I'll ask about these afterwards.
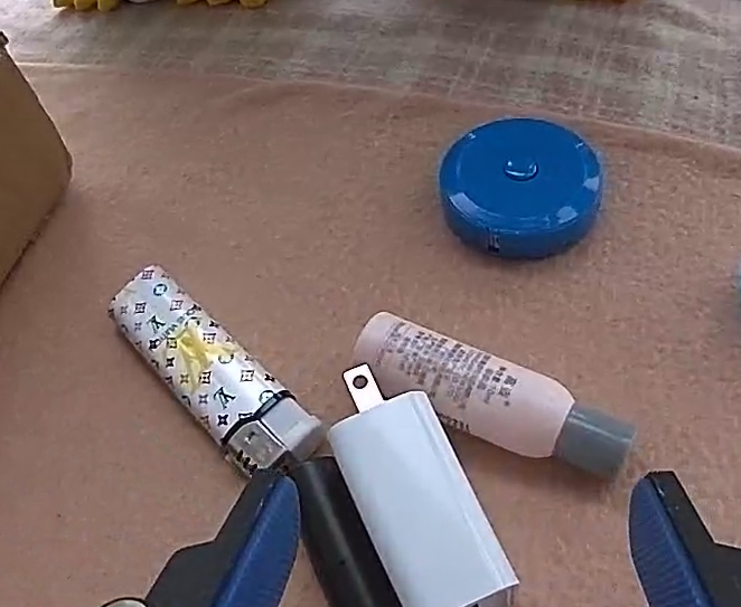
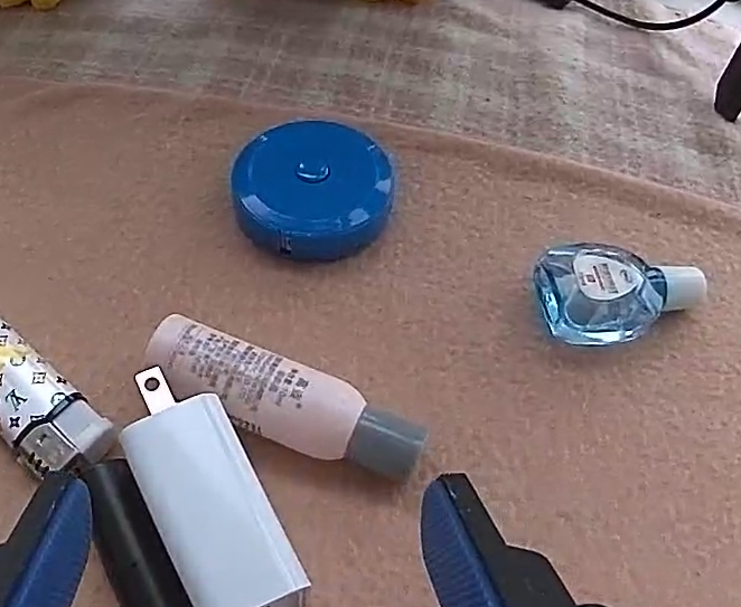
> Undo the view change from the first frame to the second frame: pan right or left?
left
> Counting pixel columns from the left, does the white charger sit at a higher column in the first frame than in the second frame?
yes
